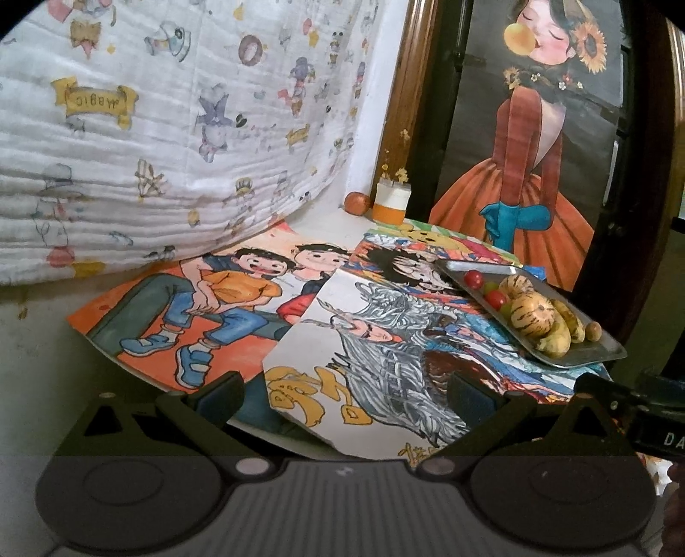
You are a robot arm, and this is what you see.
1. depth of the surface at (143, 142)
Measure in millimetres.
178 millimetres
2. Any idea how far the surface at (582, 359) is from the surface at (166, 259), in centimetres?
44.2 centimetres
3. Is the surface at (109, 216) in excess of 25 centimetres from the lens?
No
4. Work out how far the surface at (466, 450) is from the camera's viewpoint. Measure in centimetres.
6.4 centimetres
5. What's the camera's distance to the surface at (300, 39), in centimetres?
29.5 centimetres
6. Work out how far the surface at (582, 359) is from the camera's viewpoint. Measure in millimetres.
280 millimetres
